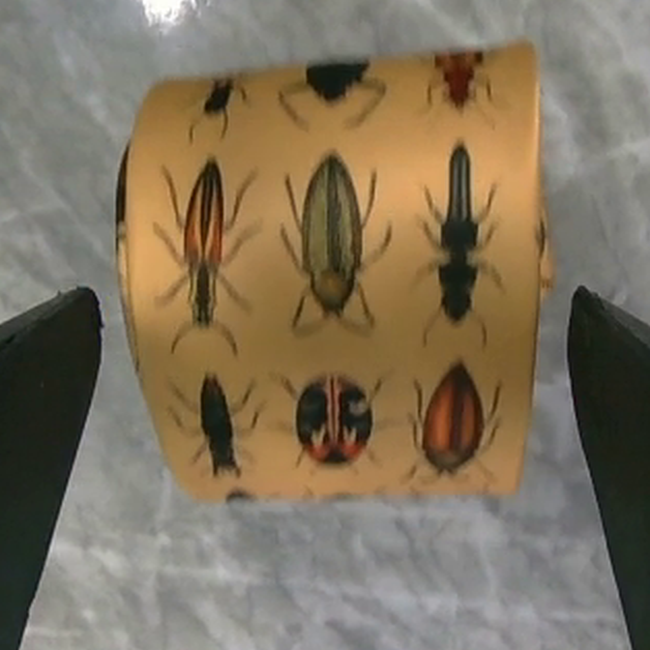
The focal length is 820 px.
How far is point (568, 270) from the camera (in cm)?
19.7
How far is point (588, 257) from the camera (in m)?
0.20
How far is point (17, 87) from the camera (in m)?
0.20
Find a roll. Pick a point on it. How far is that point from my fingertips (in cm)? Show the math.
Where the fingertips would meet: at (327, 310), depth ≈ 14.9 cm
Roll: at (334, 253), depth ≈ 13.4 cm
Ahead = object depth - fingertip depth = 13.4 - 14.9 = -1.5 cm
Right of the fingertips ≈ 0.2 cm
Down from the fingertips ≈ -1.1 cm
Total distance = √(ahead² + right² + down²) = √((-1.5)² + 0.2² + (-1.1)²) = 1.9 cm
